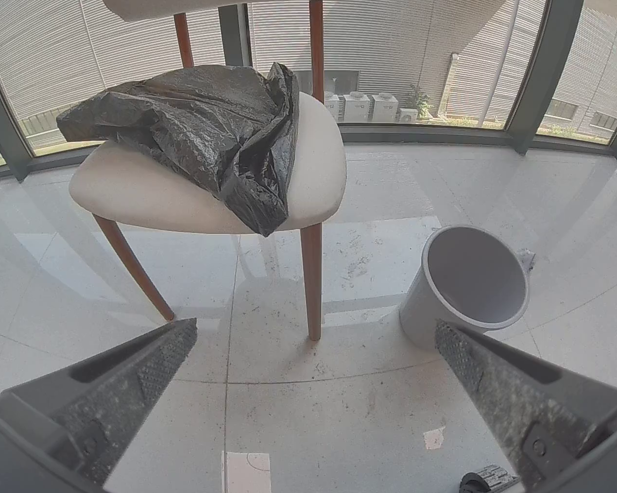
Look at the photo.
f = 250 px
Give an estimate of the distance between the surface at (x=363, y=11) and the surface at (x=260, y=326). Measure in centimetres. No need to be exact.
Roughly 111 centimetres.
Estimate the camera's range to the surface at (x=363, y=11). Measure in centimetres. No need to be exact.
Roughly 68 centimetres.
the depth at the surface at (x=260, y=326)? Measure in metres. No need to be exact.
Roughly 0.60 metres.
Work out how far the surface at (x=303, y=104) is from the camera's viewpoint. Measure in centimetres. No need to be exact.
Roughly 38 centimetres.
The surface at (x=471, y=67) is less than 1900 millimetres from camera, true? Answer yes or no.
Yes.
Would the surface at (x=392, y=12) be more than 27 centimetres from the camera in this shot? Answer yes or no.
Yes.
